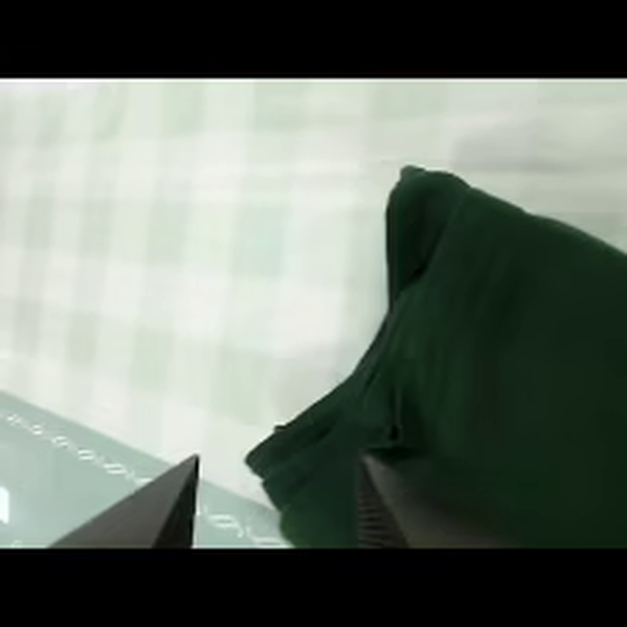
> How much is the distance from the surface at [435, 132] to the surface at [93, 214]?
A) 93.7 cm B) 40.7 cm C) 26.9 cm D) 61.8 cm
C)
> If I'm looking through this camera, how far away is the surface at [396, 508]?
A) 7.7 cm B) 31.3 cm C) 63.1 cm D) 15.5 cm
D)
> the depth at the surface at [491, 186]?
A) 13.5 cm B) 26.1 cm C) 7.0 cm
B)
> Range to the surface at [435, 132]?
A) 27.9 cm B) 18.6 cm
A)
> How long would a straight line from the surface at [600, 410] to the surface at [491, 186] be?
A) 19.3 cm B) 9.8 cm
B)
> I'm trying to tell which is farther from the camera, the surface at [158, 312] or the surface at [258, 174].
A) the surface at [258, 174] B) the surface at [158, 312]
B)
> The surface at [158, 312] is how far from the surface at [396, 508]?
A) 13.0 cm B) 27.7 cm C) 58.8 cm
B)
